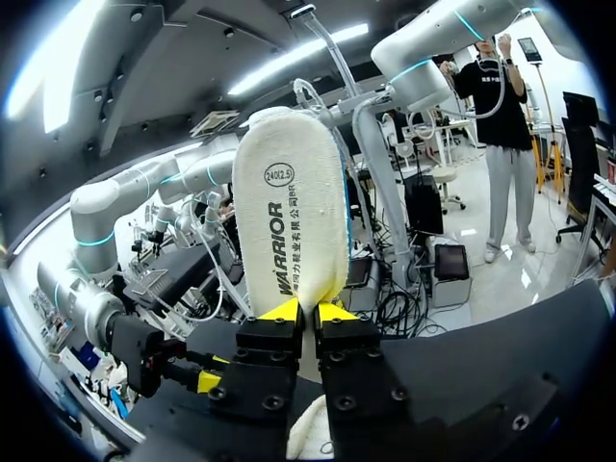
Planning a pinch grasp on the pale underside: how wide is it?
=> ~5 centimetres
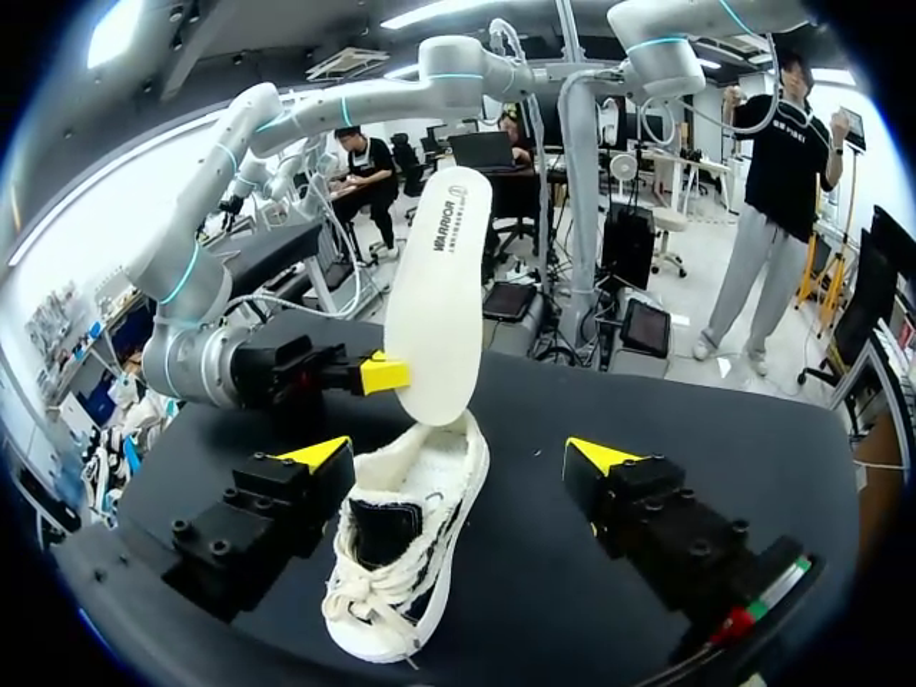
Planning a pinch grasp on the insole: how wide is it?
=> ~8 centimetres
